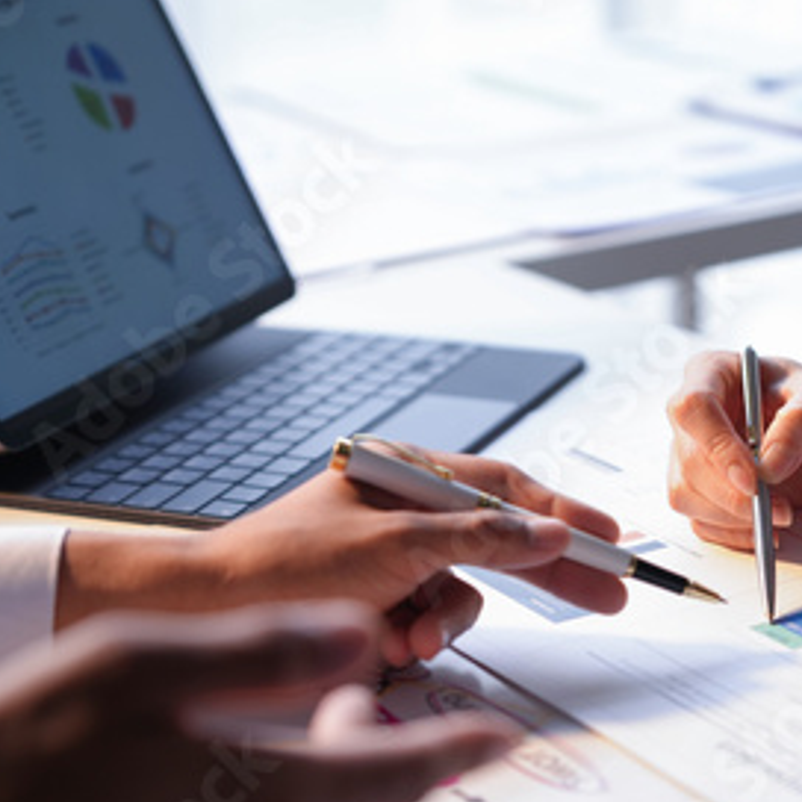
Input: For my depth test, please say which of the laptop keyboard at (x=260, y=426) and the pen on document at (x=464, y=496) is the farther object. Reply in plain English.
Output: Of the two, the laptop keyboard at (x=260, y=426) and the pen on document at (x=464, y=496), the farther is the laptop keyboard.
